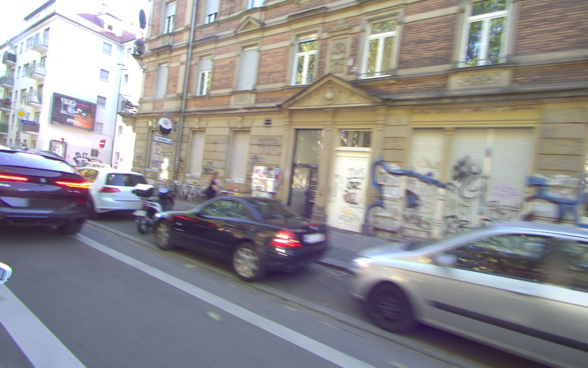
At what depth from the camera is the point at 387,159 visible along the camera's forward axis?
10.1 m

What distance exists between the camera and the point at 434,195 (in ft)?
31.4

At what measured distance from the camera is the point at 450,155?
934 cm

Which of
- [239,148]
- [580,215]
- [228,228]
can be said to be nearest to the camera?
[228,228]

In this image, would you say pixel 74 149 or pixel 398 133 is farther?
pixel 74 149

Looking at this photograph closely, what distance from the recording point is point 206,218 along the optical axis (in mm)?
5553

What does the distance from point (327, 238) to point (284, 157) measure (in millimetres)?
7348

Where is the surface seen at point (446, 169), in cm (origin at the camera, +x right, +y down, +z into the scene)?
(464, -68, 924)

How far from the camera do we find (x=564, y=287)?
2816 millimetres

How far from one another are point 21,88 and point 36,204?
4017cm

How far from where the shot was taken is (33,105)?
29433 millimetres

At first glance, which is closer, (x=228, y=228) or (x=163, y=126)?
(x=228, y=228)

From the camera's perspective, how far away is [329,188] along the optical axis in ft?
37.5

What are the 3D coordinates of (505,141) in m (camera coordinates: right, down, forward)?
(5.98, -1.39, 8.60)

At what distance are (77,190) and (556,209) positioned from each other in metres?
11.0

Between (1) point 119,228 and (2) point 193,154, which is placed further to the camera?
(2) point 193,154

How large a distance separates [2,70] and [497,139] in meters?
53.9

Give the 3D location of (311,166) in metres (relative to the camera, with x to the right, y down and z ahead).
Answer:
(0.67, -0.97, 12.15)

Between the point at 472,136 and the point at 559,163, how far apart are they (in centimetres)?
217

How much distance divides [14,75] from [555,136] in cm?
4985

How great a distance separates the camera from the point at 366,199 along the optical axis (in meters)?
10.6

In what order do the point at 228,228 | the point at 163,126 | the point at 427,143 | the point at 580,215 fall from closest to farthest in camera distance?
the point at 228,228 → the point at 580,215 → the point at 427,143 → the point at 163,126

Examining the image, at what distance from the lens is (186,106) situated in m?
16.6
